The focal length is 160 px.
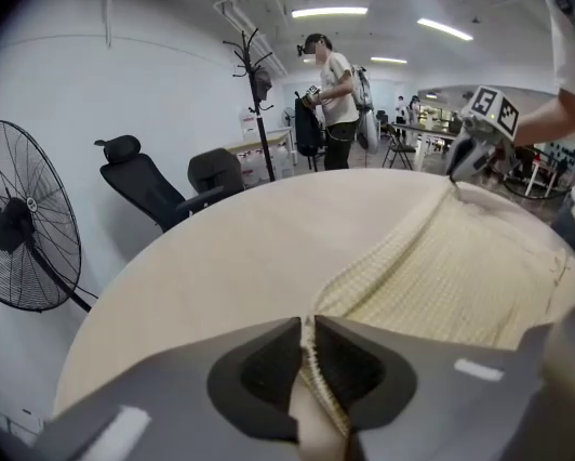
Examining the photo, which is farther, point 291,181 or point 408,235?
point 291,181

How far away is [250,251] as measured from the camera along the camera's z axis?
207mm

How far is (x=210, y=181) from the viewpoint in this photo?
1110 mm

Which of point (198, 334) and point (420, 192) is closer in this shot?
point (198, 334)

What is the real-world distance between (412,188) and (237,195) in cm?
38.1

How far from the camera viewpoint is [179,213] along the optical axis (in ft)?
2.09

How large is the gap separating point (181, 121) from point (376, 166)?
3115 millimetres

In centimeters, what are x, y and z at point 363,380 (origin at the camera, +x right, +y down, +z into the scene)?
(3.6, 7.3, 5.6)

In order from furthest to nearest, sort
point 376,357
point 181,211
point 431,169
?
point 431,169
point 181,211
point 376,357

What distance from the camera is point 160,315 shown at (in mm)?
147

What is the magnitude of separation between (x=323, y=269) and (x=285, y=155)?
2885mm

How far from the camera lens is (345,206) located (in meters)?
0.25

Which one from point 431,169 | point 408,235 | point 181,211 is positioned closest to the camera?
point 408,235

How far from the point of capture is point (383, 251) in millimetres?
157

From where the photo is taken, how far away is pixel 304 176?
39.8cm

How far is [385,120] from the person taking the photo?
4082 millimetres

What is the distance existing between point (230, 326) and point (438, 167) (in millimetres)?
4225

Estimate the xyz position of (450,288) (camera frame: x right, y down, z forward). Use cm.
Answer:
(15.4, 5.4, 10.6)

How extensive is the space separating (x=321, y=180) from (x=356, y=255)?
243 millimetres

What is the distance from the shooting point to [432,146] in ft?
11.08

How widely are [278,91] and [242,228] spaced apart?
5.86 m

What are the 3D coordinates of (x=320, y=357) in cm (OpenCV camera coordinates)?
(2.1, 8.5, 8.9)

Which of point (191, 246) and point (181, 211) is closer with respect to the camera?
point (191, 246)
